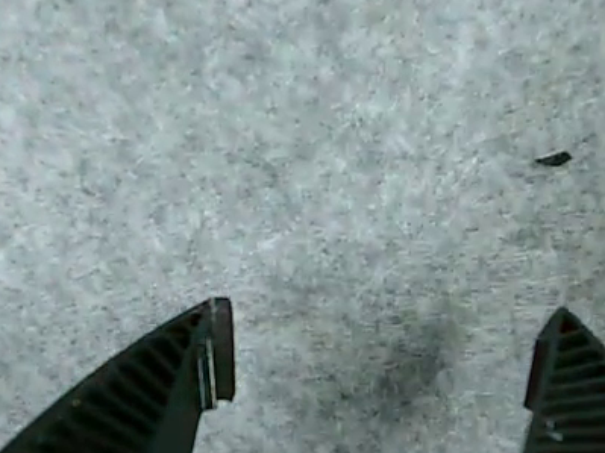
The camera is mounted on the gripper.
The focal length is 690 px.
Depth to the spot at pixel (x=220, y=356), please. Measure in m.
0.125

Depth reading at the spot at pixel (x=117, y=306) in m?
0.155

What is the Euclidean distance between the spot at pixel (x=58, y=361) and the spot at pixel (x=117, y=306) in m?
0.020

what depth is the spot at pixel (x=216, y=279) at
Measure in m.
0.158

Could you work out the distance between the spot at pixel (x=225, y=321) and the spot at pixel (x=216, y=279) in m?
0.032

